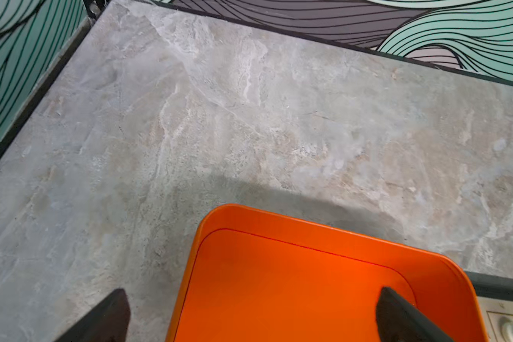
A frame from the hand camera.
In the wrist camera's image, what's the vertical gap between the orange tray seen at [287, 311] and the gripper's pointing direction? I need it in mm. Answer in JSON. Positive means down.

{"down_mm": 98}

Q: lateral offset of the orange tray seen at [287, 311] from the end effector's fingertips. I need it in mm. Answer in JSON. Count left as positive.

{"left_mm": -27}

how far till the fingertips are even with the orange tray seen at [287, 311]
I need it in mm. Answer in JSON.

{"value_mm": 59}

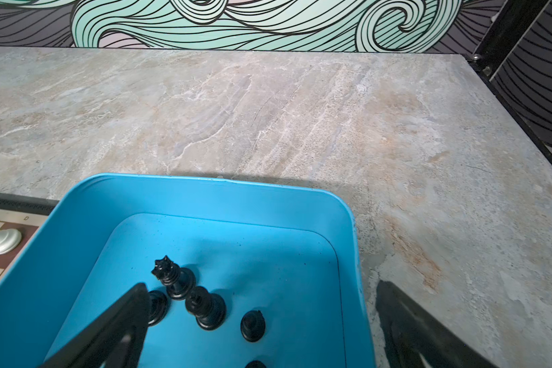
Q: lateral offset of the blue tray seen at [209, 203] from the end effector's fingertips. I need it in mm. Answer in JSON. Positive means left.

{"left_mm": 37}

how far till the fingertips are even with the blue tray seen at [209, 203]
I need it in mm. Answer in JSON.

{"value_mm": 80}

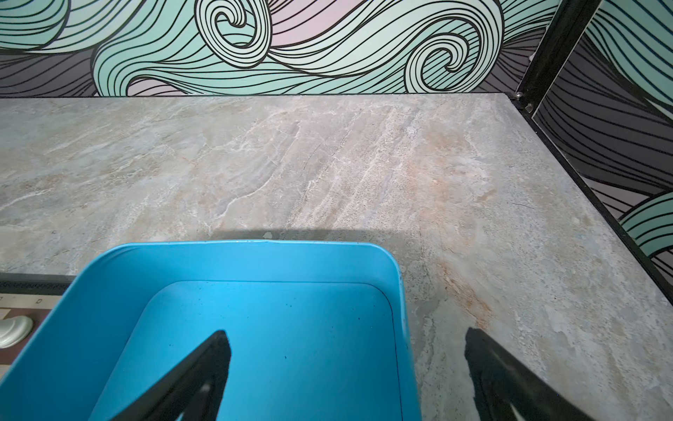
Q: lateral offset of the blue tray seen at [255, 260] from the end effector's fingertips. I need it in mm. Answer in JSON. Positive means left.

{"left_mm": 59}

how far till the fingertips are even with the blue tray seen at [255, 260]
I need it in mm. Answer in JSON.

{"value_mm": 67}

